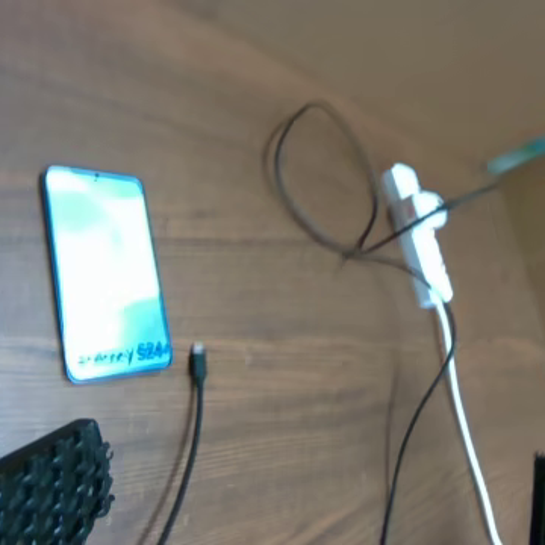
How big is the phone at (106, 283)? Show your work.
True span ≈ 15.7 cm
Edges: (89, 171), (121, 374)
Apparent span = √((121 - 89)² + (374 - 171)²) = 206 px
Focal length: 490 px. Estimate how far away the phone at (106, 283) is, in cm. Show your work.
Distance from the camera = focal length × true span / apparent span = 490 × 15.7 / 206 = 37.3 cm
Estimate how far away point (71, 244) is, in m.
0.35
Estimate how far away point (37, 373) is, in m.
0.31
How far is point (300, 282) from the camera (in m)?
0.52
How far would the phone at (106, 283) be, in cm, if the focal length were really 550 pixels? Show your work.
Distance from the camera = focal length × true span / apparent span = 550 × 15.7 / 206 = 41.9 cm
